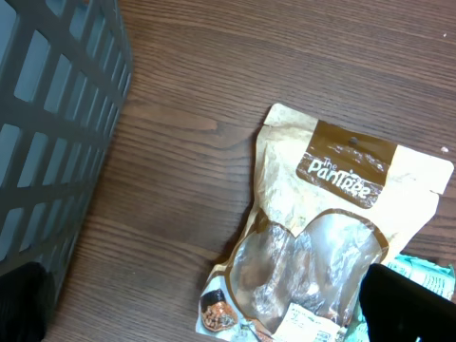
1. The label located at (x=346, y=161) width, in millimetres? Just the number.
69
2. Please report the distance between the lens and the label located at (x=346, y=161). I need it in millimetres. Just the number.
262
